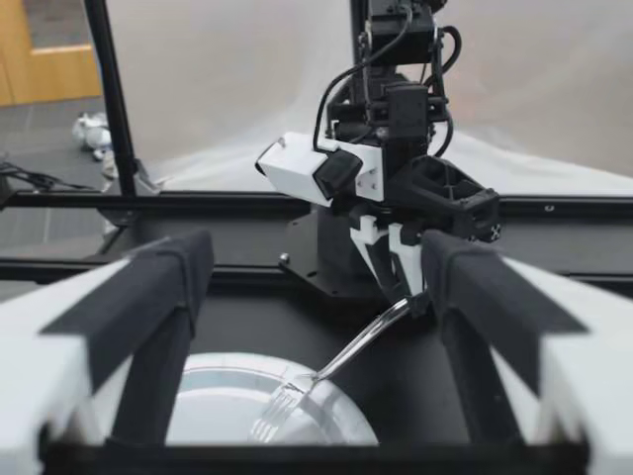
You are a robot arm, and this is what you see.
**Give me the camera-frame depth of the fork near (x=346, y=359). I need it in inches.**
20.6

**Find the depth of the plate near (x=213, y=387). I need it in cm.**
51.5

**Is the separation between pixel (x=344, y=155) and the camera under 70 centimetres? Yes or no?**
yes

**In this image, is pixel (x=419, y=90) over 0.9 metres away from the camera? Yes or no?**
no

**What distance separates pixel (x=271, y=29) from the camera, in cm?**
77.9

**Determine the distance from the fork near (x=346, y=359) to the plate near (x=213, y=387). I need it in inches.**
4.4

